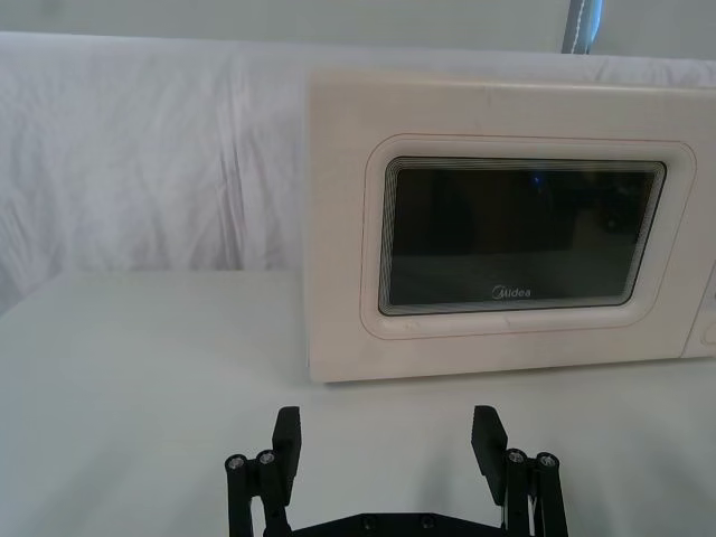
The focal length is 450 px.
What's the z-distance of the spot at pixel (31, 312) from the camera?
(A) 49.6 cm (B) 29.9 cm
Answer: A
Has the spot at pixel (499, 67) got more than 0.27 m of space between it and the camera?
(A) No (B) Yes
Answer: B
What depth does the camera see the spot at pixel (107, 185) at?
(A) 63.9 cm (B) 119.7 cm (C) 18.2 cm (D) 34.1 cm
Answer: A
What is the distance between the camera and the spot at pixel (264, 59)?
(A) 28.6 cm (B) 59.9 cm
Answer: B
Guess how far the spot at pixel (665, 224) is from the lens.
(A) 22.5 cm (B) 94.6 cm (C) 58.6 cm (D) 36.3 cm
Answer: D
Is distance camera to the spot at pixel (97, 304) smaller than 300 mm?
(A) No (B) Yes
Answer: A
